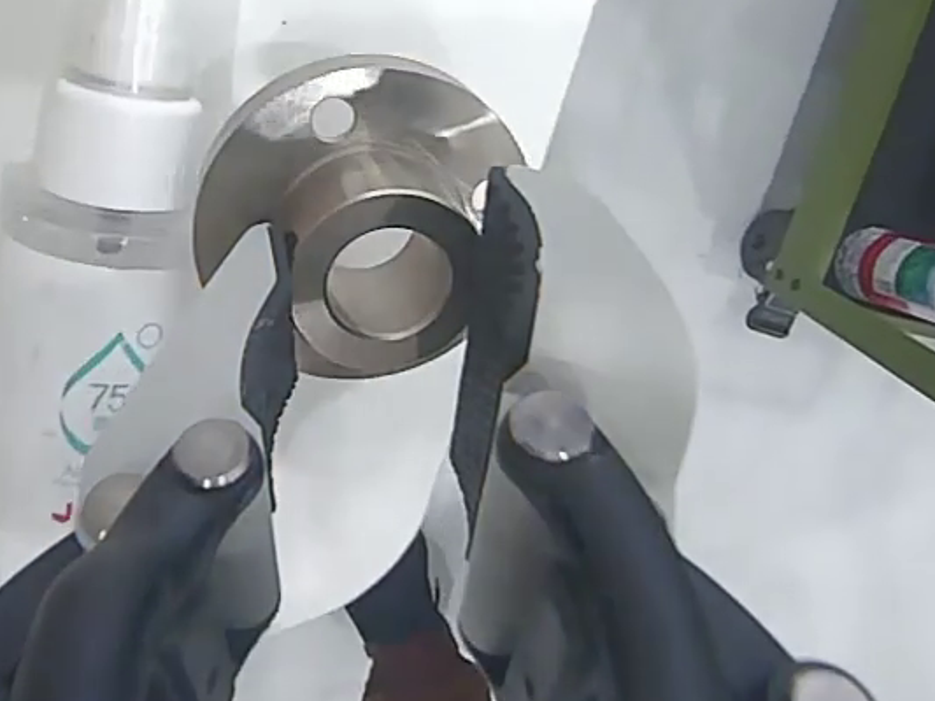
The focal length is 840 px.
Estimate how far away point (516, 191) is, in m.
0.12
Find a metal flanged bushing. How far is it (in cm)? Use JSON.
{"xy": [362, 158], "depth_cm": 12.5}
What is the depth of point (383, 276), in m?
0.13
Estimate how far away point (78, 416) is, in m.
0.15
